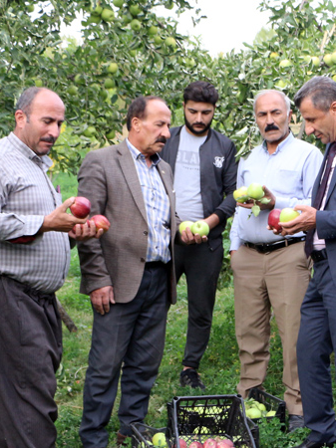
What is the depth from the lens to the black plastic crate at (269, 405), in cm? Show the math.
Edge pixels: (247, 391), (286, 428)
Actual size across the line of sight: about 33.9 cm
Apparent size = sqrt((286 - 247)^2 + (428 - 391)^2) = 54 px
Focal length: about 680 px
Depth = focal length * actual size / apparent size = 680 * 33.9 / 54 = 426.9 cm
